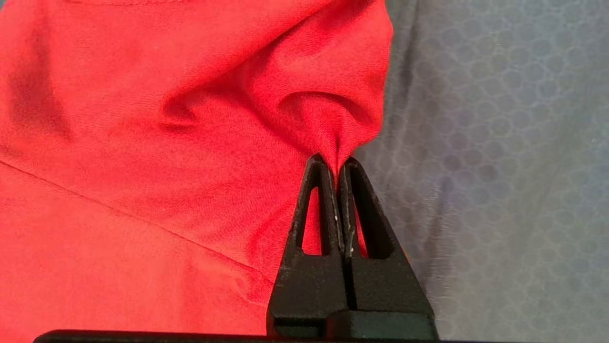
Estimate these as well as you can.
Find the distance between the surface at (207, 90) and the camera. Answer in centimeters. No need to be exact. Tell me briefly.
Its depth is about 12 centimetres.

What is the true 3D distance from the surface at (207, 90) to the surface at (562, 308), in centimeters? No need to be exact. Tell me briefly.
Best guess: 18 centimetres.

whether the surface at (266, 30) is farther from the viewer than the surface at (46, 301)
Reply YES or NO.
NO

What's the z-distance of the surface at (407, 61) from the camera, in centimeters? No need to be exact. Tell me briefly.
12 centimetres.

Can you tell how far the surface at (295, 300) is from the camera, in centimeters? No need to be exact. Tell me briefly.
About 7 centimetres from the camera.

